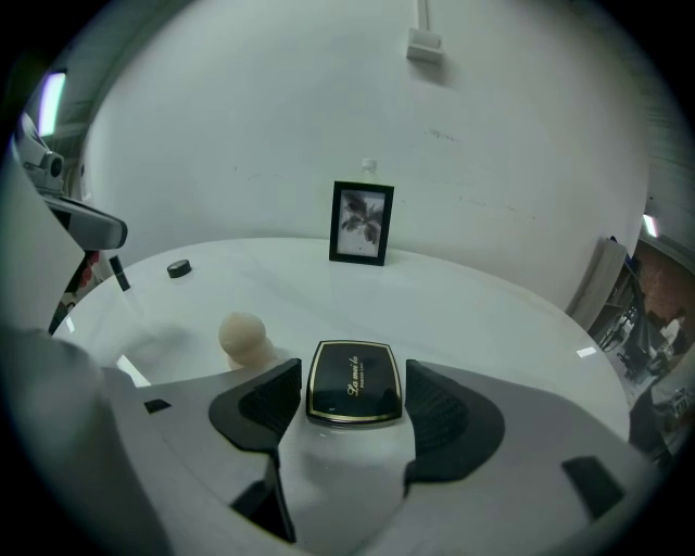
So how far is the beige sponge near <242, 336> from pixel <250, 338> in millimetres? Tell me briefly.
6 millimeters or so.
Which of the two, pixel <294, 167> or the beige sponge near <242, 336>, is further from the camera? Answer in a sentence.
My answer is pixel <294, 167>.
Work out whether pixel <311, 258> or pixel <433, 215> is the more distant one. Answer in a sentence.
It's pixel <433, 215>.
which of pixel <319, 328> and pixel <250, 338> does the camera see from farther away
Tell me briefly.
Pixel <319, 328>, by depth.
For my depth test, please say which of pixel <371, 245> and pixel <297, 429> is the farther object. Answer in a sentence.
Pixel <371, 245> lies farther out.
